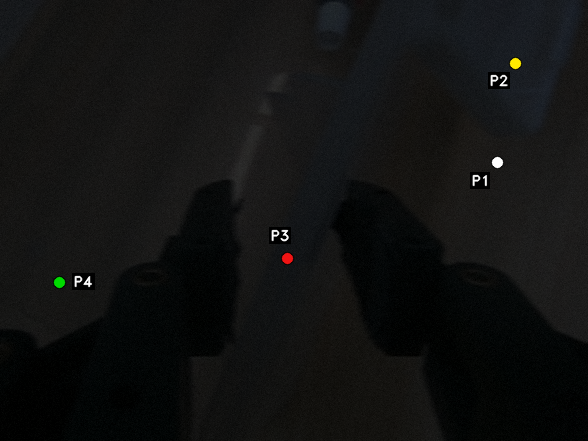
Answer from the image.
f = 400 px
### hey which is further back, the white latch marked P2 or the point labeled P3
The white latch marked P2.

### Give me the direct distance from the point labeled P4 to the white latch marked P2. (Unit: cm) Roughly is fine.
20 centimeters.

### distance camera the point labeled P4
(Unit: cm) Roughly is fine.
18 centimeters.

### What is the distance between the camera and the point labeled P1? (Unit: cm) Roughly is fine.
17 centimeters.

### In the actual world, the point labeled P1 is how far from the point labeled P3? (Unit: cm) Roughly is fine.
12 centimeters.

